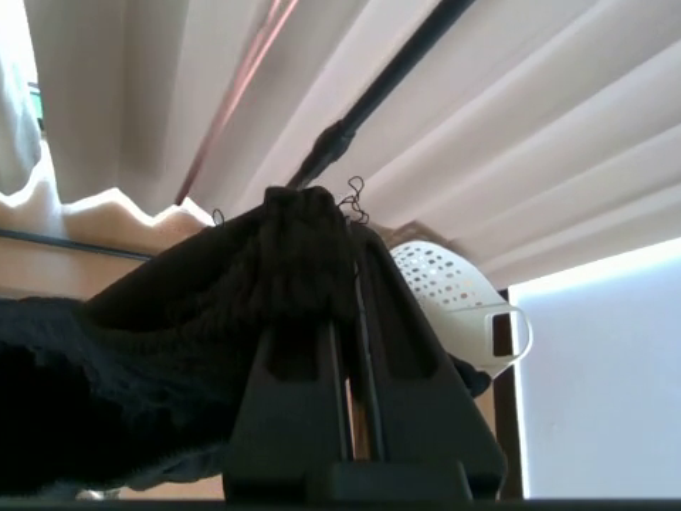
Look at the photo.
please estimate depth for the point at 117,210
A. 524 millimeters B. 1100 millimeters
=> B
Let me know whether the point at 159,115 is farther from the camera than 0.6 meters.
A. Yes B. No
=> A
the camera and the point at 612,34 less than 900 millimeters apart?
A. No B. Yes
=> B
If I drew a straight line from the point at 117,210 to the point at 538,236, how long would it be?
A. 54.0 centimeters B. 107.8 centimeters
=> B
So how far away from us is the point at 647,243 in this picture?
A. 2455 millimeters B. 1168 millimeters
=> B
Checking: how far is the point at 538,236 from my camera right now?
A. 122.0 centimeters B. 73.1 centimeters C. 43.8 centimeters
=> A
